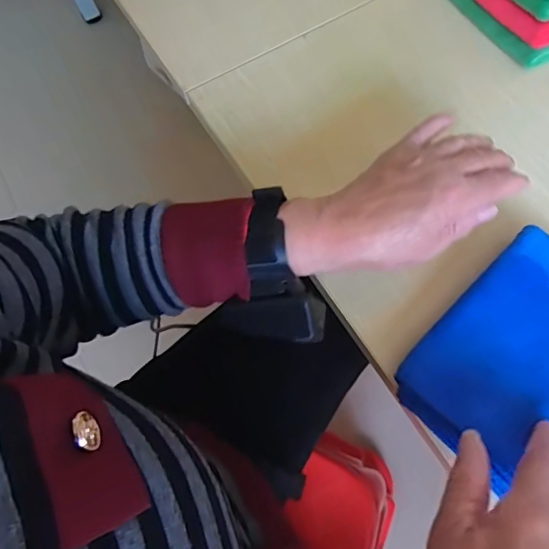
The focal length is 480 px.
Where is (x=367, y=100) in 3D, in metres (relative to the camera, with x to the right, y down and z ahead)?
(0.092, -0.173, 0.452)

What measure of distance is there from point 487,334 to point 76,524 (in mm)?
256

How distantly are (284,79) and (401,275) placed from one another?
23.3cm

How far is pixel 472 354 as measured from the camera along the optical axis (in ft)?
1.06

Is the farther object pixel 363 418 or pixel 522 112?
pixel 363 418

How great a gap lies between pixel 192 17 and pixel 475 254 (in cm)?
53.0

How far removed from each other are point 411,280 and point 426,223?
0.285 feet

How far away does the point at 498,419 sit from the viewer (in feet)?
1.02

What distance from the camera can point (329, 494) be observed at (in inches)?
22.79

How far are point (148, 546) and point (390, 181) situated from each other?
0.754 ft

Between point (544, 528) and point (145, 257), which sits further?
point (145, 257)

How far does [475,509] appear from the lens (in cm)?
24.9

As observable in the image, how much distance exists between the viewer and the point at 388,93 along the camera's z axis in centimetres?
45.0

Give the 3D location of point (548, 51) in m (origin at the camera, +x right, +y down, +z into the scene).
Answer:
(0.263, -0.214, 0.423)

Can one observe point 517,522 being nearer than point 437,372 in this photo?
Yes

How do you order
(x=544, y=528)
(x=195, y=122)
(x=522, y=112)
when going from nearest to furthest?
(x=544, y=528), (x=522, y=112), (x=195, y=122)

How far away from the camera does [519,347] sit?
0.32 m

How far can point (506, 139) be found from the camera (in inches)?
14.89

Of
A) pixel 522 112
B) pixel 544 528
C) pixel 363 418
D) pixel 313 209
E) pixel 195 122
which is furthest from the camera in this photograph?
pixel 195 122

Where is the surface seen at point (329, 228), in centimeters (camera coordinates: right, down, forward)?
(3.7, -3.1, 30.9)

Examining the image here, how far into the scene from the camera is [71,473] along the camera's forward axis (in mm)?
209

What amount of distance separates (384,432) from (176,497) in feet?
3.02

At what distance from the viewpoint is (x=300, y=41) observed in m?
0.47
